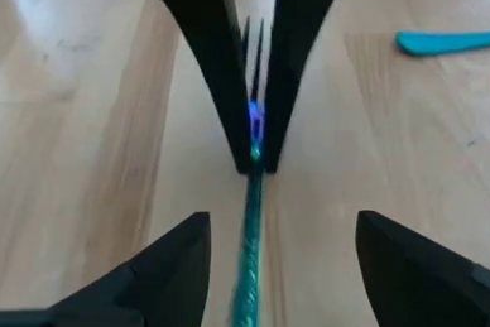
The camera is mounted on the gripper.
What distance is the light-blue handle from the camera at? 21.6 centimetres
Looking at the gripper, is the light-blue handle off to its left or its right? right
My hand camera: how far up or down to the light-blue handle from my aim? up: 3.6 centimetres
